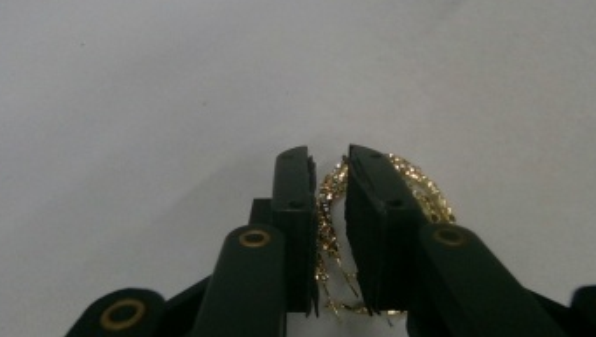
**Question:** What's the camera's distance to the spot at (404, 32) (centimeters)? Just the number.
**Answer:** 15

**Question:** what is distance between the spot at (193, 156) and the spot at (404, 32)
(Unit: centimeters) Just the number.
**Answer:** 10

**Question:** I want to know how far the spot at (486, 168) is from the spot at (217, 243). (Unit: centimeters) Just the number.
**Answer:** 9

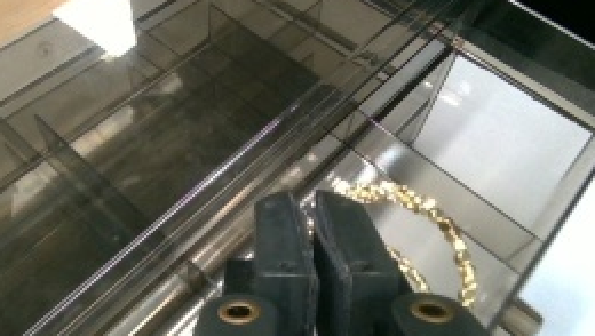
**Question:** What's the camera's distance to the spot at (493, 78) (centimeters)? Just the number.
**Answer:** 31

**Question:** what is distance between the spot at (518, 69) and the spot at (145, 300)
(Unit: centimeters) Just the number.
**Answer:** 17

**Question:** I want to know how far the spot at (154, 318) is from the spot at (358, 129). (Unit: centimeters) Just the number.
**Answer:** 9

